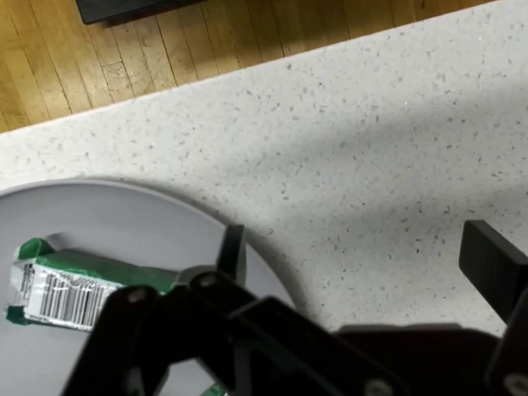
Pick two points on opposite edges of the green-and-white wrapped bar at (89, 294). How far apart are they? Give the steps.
Physical span ≈ 4.3 cm
Endpoints: (80, 331), (99, 255)
Span in the image = √((99 − 80)² + (331 − 255)²) = 78 px
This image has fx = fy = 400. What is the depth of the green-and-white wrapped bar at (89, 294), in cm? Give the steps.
Depth = focal length × physical span ÷ span in the image = 400 × 4.3 ÷ 78 = 22.1 cm
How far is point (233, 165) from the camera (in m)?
0.238
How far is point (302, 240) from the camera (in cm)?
25.1
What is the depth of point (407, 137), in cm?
23.6
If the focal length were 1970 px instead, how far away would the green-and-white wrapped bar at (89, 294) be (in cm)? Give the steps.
Depth = focal length × physical span ÷ span in the image = 1970 × 4.3 ÷ 78 = 108.6 cm
